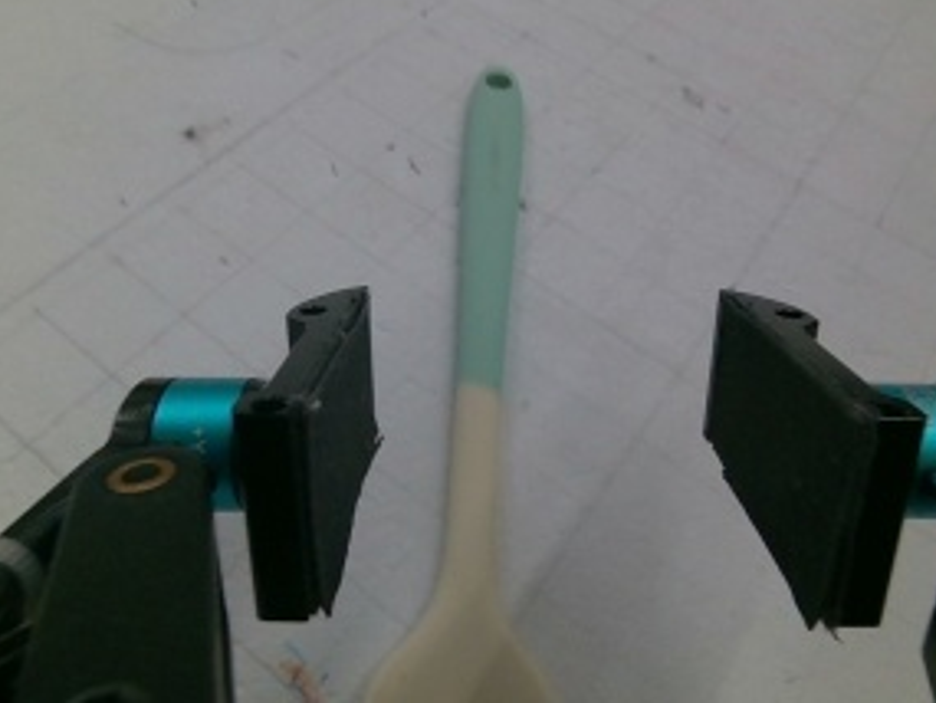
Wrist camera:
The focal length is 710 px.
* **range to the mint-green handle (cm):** 19
